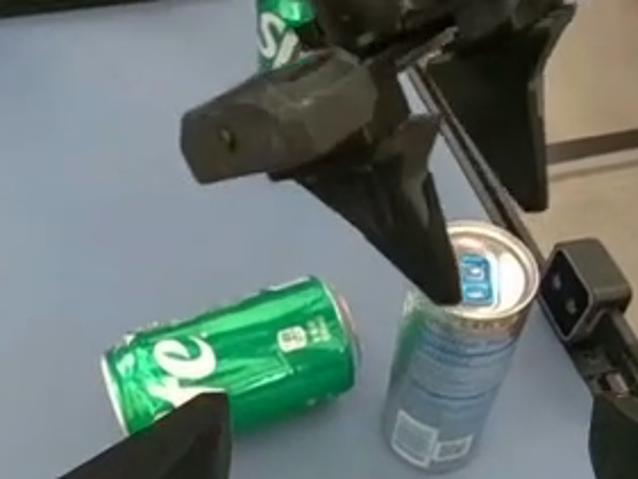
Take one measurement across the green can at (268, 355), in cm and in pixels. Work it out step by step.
Real size ≈ 12.1 cm
Edge pixels: (115, 405), (353, 328)
Apparent size = √((353 - 115)² + (405 - 328)²) = 250 px
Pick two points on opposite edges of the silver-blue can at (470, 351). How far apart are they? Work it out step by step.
Real size ≈ 5.0 cm
Edge pixels: (401, 326), (508, 365)
Apparent size = √((508 - 401)² + (365 - 326)²) = 114 px
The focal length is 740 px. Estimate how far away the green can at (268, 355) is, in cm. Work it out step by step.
Distance from the camera = focal length × real size / apparent size = 740 × 12.1 / 250 = 35.8 cm
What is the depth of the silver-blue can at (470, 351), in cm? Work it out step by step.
Distance from the camera = focal length × real size / apparent size = 740 × 5.0 / 114 = 32.5 cm
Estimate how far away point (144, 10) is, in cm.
67.0
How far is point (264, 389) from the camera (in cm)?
36.1
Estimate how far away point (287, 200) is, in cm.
51.9
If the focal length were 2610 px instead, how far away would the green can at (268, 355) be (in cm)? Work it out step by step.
Distance from the camera = focal length × real size / apparent size = 2610 × 12.1 / 250 = 126.3 cm
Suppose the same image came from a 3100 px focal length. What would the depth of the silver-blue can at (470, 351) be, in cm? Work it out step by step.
Distance from the camera = focal length × real size / apparent size = 3100 × 5.0 / 114 = 136.0 cm
